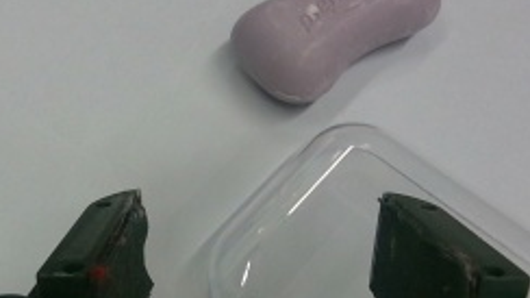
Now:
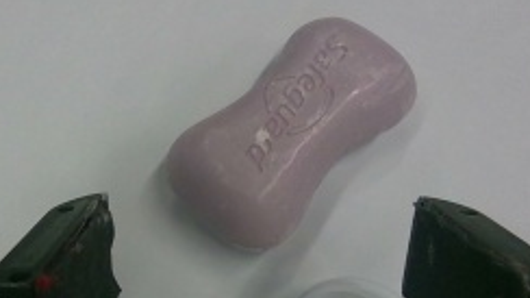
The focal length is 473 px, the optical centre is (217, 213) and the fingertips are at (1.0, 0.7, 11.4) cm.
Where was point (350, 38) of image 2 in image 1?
out of view
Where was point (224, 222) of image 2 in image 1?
[273, 70]
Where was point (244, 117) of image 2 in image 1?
out of view
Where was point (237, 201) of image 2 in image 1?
[287, 52]
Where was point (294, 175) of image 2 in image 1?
[334, 40]
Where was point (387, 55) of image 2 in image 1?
out of view
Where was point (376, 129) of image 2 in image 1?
[404, 25]
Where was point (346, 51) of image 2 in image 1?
out of view
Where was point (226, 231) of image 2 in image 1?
[273, 77]
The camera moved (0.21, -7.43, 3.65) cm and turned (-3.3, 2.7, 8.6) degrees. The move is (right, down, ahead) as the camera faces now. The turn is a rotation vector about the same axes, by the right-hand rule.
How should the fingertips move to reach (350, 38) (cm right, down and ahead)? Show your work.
Match in image 1: out of view, so can't triangulate
Depth by eye ≈ 16.5 cm
Right of the camera = (x - centre x) * depth / focal length = (350 - 217) * 16.5 / 473 = 4.6 cm
Down from the camera = (y - centre y) * depth / focal length = (38 - 213) * 16.5 / 473 = -6.1 cm
From the fingertips = (right, down, depth) - fingertips = (4.6, -6.1, 16.5) - (1.0, 0.7, 11.4) = (3.6, -6.8, 5.1) cm
Between the fingers? no
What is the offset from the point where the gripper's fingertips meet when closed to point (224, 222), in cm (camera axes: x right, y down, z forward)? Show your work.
Match in image 1: (273, 70)
Lens distortion: small
Without the rotation = (273, 70) rotated by (3.3, -2.7, -8.6) degrees = (227, 35)
Disparity in y = 35 - 222 = -187 px
Pixels from centre = 35 - 213 = -178 px
Depth = (focal length * move down - pixels from centre * move ahead) / disparity = (473 * (-7.43) - (-178) * 3.65) / (-187) = (-3514.39 - (-649.7)) / (-187) = -2864.69 / (-187) = 15.3 cm
Right of the camera = (x - centre x) * depth / focal length = (224 - 217) * 15.3 / 473 = 0.2 cm
Down from the camera = (y - centre y) * depth / focal length = (222 - 213) * 15.3 / 473 = 0.3 cm
From the fingertips = (right, down, depth) - fingertips = (0.2, 0.3, 15.3) - (1.0, 0.7, 11.4) = (-0.8, -0.4, 3.9) cm
Between the fingers? no
